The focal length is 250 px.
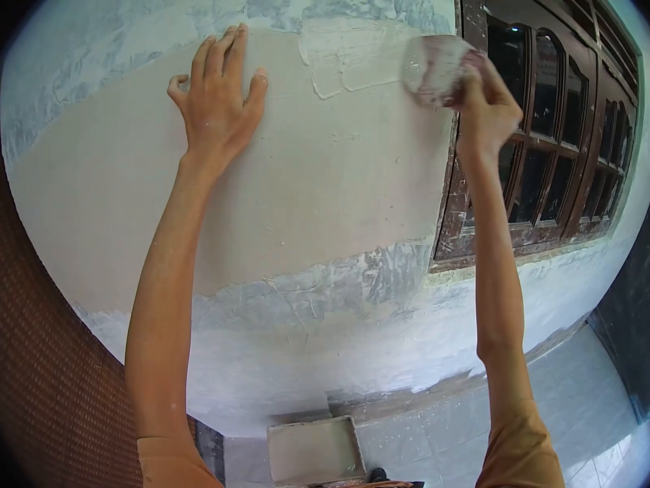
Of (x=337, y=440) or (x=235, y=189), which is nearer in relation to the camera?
(x=235, y=189)

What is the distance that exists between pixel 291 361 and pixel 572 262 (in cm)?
98.3

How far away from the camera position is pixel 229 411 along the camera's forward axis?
2.681 feet

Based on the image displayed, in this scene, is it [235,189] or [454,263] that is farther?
[454,263]

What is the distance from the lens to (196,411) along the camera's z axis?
0.793 meters

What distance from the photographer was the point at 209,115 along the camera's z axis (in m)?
0.210

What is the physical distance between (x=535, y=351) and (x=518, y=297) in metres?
1.496

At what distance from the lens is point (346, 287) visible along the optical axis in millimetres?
443

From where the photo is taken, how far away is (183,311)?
19.4 cm

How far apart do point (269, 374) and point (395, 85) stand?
0.710 metres

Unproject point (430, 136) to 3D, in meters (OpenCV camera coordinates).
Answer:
(0.144, -0.149, 0.300)

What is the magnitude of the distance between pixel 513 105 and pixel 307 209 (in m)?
0.299

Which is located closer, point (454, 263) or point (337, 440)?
point (454, 263)

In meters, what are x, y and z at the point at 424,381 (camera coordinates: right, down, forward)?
(0.390, 0.543, 0.823)

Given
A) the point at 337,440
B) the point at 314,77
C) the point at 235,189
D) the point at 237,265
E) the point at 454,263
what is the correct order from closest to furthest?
the point at 314,77
the point at 235,189
the point at 237,265
the point at 454,263
the point at 337,440

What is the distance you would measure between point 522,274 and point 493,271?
0.434 meters

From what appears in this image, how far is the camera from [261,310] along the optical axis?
45.9 cm

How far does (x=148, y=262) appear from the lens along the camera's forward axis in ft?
0.592

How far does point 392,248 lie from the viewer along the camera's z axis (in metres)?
0.405

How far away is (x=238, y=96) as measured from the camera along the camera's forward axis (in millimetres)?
213

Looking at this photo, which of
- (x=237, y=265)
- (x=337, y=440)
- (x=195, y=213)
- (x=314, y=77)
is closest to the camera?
(x=195, y=213)

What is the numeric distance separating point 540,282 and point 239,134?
2.823ft

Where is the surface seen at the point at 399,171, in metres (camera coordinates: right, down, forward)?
(0.103, -0.102, 0.327)
